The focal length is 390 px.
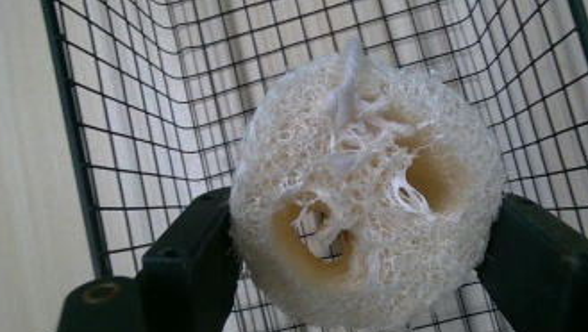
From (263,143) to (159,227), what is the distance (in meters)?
0.15

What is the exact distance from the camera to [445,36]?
180mm

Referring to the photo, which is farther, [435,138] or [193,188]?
[193,188]

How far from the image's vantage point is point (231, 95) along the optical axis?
7.74 inches

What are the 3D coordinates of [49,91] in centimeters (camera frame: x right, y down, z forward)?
(-12.9, -3.9, 21.5)

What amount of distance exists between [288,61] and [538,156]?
4.89 inches

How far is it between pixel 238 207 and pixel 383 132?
30 mm

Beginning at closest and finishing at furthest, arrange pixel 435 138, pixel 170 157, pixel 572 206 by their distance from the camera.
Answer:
pixel 435 138 → pixel 572 206 → pixel 170 157

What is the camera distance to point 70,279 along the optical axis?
0.665 ft

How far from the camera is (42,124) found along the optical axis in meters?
0.21

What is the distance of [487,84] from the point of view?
0.572 feet

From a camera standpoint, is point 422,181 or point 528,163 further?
point 528,163

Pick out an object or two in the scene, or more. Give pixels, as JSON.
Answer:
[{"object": "wire basket", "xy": [86, 149]}]

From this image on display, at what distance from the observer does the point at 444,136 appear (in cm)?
6.6

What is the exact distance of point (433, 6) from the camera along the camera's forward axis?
0.18 m

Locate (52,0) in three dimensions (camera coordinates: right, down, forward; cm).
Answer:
(-7.2, -5.0, 12.4)

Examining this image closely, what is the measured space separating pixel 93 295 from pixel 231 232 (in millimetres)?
26

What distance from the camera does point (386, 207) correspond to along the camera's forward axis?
2.72 inches
